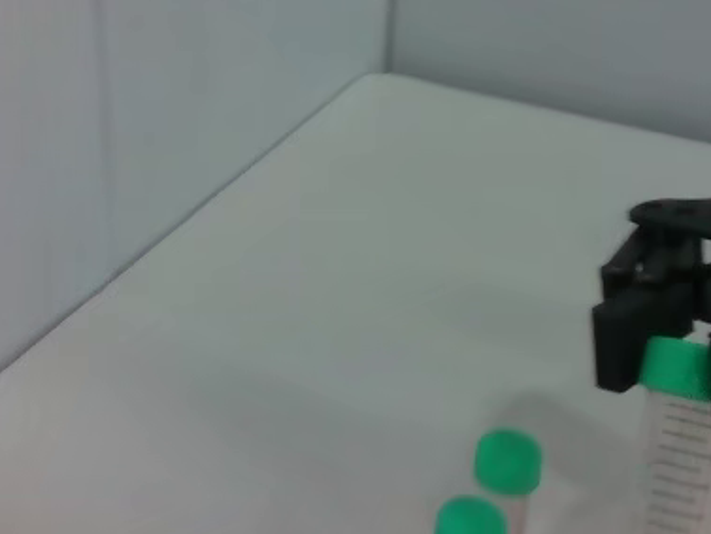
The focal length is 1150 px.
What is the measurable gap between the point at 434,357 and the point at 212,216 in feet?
0.584

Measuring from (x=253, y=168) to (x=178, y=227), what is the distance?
88mm

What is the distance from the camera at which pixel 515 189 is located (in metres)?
0.754

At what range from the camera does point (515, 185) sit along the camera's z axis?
0.759 meters

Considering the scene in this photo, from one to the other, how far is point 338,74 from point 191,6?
22.9 centimetres

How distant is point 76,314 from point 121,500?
13.7 centimetres

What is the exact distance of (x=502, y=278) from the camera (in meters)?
0.660

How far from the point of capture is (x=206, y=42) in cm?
63.8

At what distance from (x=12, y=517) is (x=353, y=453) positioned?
149 millimetres

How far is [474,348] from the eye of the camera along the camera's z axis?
23.65 inches

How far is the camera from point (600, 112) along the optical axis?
34.13 inches

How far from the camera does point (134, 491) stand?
491 millimetres

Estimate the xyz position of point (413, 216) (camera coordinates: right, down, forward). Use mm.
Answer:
(36, -32, 712)

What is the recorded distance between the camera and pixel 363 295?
63.1cm

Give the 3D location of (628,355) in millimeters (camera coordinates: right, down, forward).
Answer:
(69, 22, 291)

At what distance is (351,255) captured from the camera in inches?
26.14

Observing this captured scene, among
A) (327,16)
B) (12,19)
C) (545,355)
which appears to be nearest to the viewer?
(12,19)

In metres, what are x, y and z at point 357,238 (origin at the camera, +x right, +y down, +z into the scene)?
(0.001, -0.017, 0.681)

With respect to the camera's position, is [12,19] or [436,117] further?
[436,117]

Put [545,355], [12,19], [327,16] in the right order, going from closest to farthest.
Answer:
1. [12,19]
2. [545,355]
3. [327,16]

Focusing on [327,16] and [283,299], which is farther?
[327,16]
